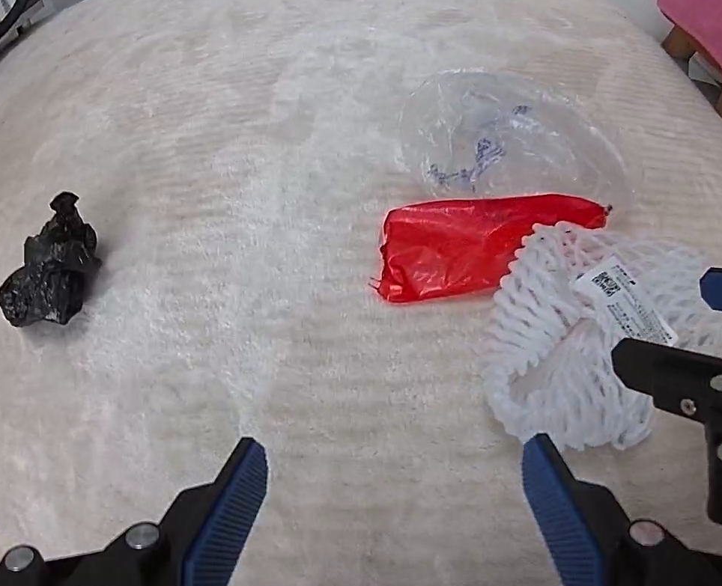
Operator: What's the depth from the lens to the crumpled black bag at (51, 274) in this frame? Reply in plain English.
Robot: From the look of it, the crumpled black bag at (51, 274) is 263 millimetres from the camera.
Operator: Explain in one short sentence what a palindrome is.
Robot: A palindrome is a word or phrase that reads the same forwards and backwards.
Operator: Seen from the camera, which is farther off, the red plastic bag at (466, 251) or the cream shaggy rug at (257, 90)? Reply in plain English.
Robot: Comparing the cream shaggy rug at (257, 90) and the red plastic bag at (466, 251), the more distant object is the cream shaggy rug.
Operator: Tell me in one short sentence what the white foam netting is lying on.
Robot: The white foam netting is lying on a cream, fuzzy fabric surface.
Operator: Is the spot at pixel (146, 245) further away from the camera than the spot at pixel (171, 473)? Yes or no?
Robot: yes
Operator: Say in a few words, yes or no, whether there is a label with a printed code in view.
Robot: Yes, there is one.
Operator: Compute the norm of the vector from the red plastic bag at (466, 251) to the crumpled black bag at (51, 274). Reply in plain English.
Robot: The vector from the red plastic bag at (466, 251) to the crumpled black bag at (51, 274) has a length of 276 millimetres.
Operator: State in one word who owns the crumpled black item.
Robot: Unknown
